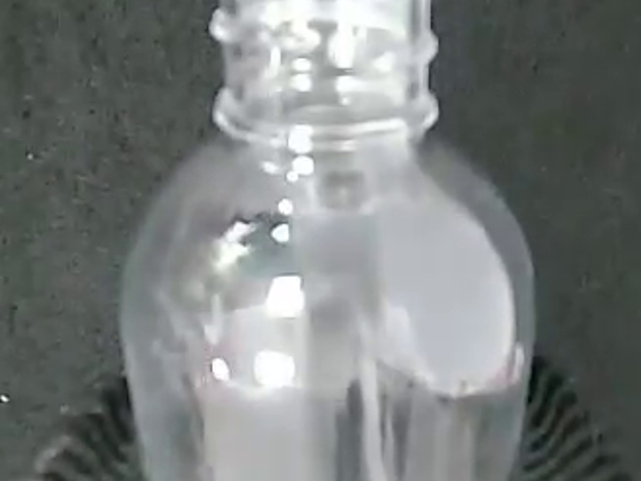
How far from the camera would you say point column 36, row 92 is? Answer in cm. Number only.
18.3

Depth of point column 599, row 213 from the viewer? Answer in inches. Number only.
7.9

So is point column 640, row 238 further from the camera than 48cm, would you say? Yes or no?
no

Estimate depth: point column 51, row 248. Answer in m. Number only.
0.190

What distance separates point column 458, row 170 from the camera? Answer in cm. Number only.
19.3

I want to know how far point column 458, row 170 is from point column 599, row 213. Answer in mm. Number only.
35

